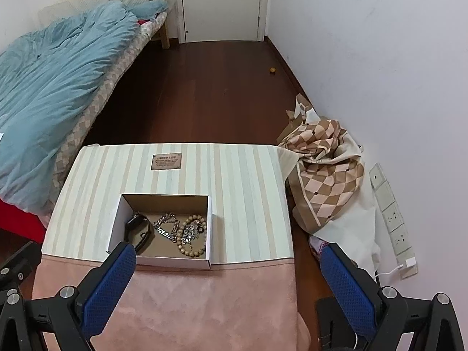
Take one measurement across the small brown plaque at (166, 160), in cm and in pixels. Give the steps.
Actual size ~ 7.6 cm
Opposite edges: (151, 162), (181, 160)
Size in pixels = sqrt((181 - 151)**2 + (162 - 160)**2) = 30 px
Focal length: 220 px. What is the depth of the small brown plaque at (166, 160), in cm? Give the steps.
Depth = focal length * actual size / size in pixels = 220 * 7.6 / 30 = 55.7 cm
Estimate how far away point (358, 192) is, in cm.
75.5
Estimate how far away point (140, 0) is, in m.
1.46
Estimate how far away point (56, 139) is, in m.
0.51
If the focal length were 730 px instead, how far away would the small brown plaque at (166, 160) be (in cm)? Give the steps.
Depth = focal length * actual size / size in pixels = 730 * 7.6 / 30 = 184.9 cm
